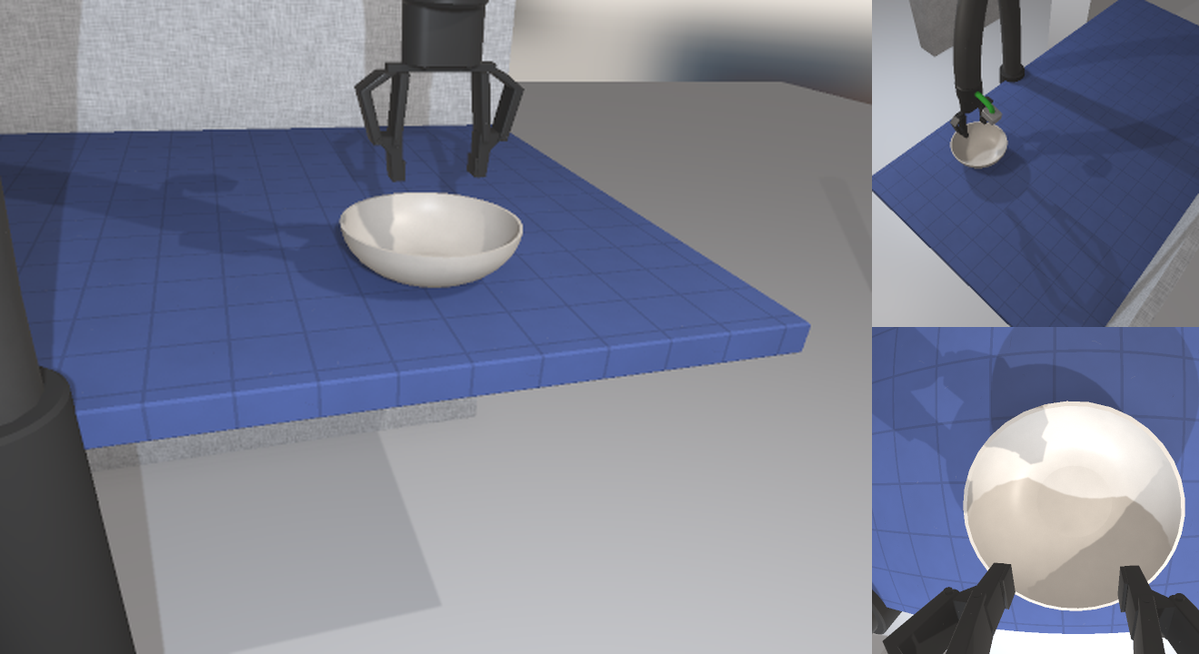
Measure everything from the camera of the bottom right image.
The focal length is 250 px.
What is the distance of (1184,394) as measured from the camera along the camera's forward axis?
6.93 inches

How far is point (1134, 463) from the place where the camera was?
0.185m

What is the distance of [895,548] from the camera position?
27.0 centimetres

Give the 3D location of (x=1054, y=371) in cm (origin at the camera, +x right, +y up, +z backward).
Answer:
(1.2, 9.7, -19.2)

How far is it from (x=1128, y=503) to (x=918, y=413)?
8.37 inches

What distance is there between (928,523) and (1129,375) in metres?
0.237

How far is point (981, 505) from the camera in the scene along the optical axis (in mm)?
200

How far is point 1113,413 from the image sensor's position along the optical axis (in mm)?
149

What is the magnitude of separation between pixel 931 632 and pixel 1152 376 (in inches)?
8.88

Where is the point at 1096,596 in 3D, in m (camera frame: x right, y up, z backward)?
(0.049, -0.090, -0.198)

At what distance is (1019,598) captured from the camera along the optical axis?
25.5 centimetres

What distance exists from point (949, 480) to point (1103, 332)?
18.9 cm

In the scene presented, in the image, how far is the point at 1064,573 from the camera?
218mm

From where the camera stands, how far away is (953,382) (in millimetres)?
209

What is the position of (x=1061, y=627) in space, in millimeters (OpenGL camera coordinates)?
(24, -155, -258)

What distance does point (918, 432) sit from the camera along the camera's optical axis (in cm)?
22.7

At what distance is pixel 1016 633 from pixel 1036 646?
4.80 inches

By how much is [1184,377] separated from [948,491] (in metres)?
0.237
